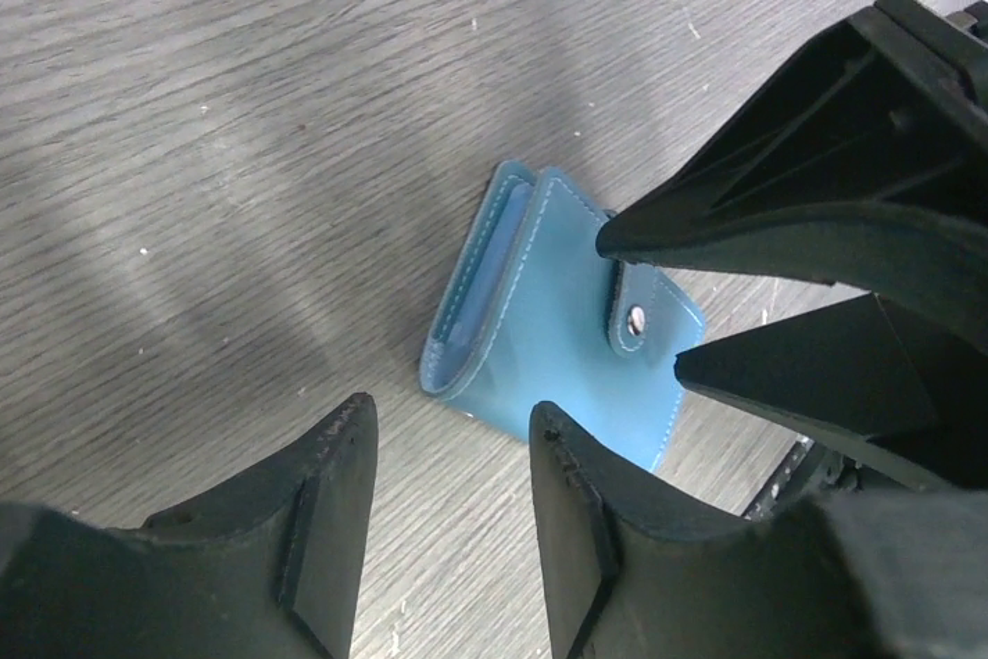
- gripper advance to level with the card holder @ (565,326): 3.4 cm
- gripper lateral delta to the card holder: right 3.3 cm
